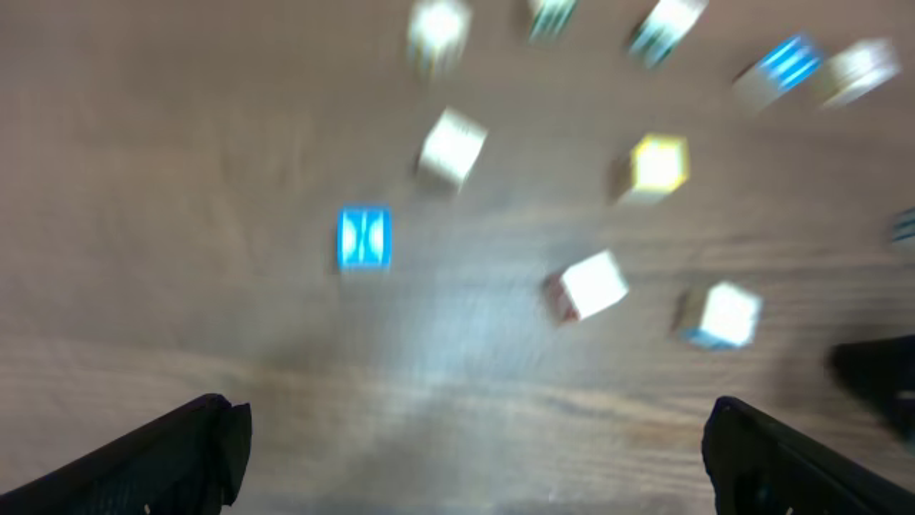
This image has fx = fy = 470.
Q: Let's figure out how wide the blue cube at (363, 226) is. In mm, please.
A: About 31 mm
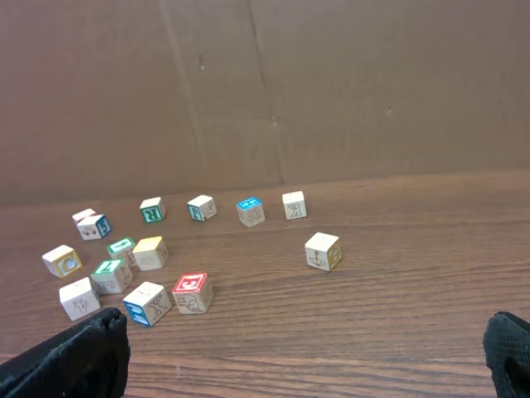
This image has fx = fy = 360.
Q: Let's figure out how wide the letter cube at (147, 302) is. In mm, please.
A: About 42 mm
